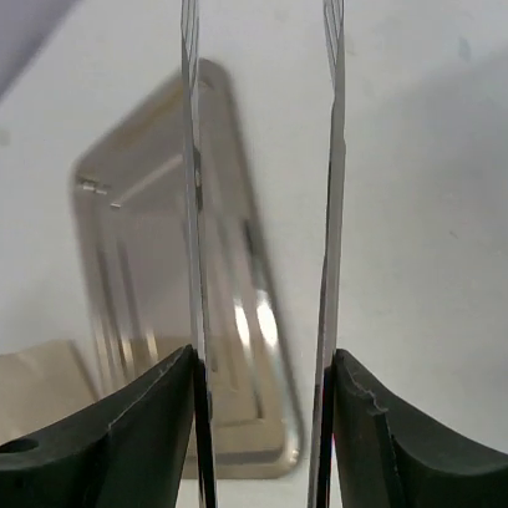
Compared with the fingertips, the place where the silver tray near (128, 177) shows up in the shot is higher.
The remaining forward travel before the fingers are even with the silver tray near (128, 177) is 35.2 cm.
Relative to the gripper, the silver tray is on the left.
